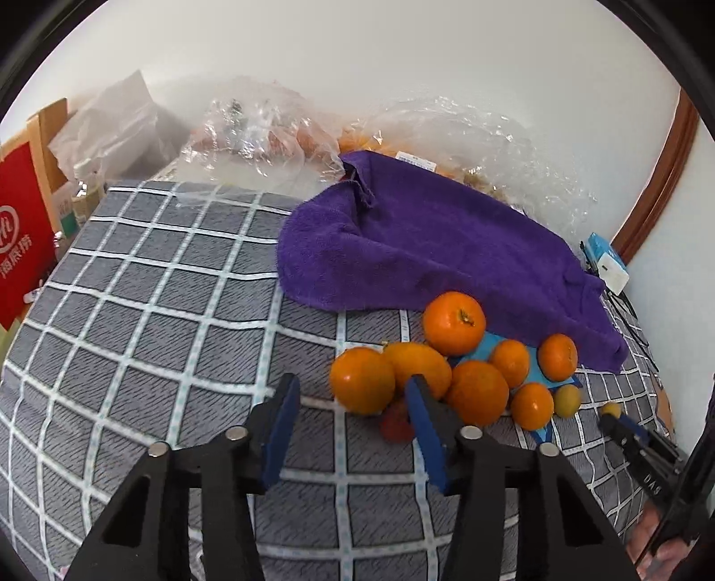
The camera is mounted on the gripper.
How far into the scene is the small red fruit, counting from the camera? 0.123 metres
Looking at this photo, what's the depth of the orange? 0.122 metres
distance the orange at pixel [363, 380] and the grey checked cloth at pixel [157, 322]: 0.126 metres
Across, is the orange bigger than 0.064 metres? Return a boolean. false
